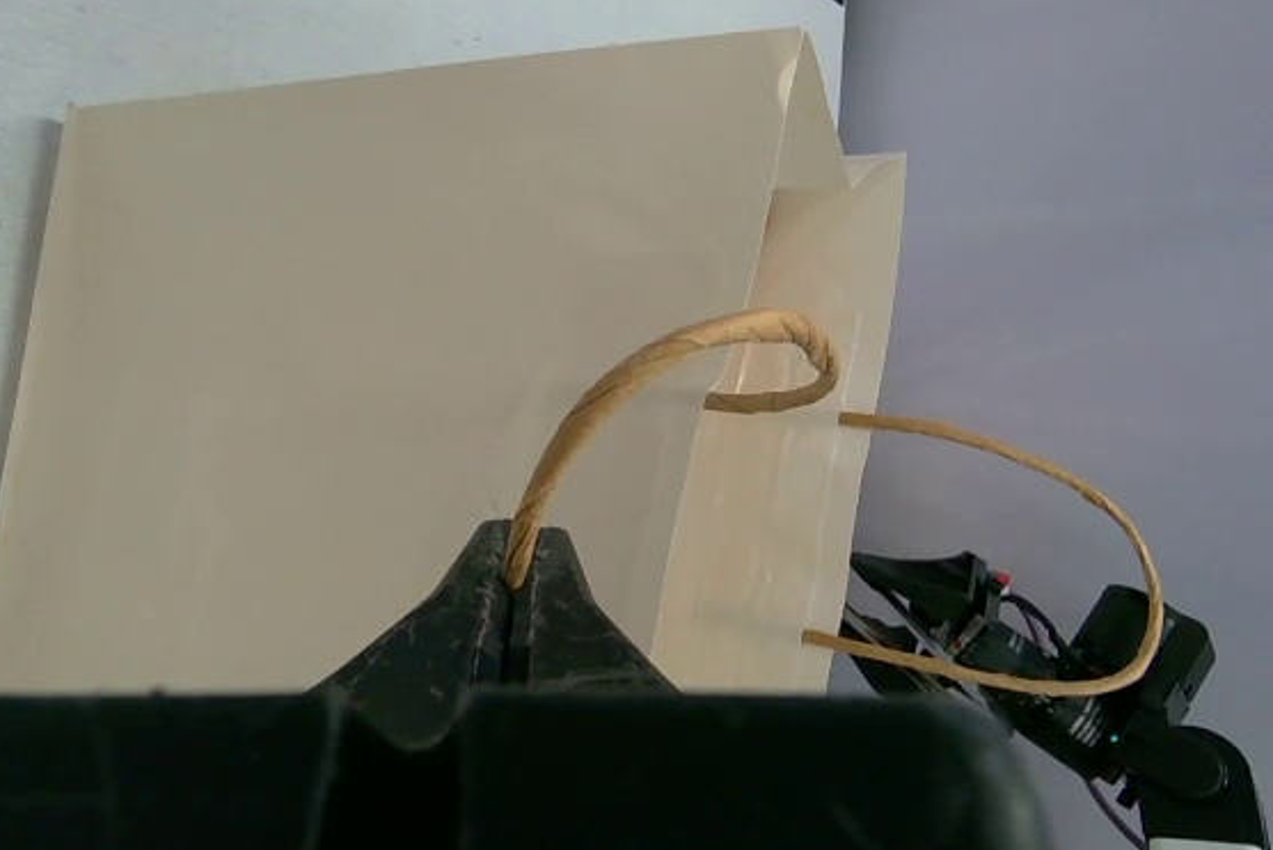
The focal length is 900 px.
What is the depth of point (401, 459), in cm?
23.7
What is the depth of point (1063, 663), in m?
0.587
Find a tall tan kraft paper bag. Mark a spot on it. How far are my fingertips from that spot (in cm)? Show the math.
Where the fingertips would meet: at (527, 545), depth ≈ 14.9 cm
Tall tan kraft paper bag: at (372, 344), depth ≈ 24.9 cm
Forward = object depth − fingertip depth = 24.9 − 14.9 = 10.0 cm
Right of the fingertips ≈ -4.6 cm
Down from the fingertips ≈ -4.4 cm
Total distance = √(forward² + right² + down²) = √(10.0² + (-4.6)² + (-4.4)²) = 11.9 cm
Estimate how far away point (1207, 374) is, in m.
0.694
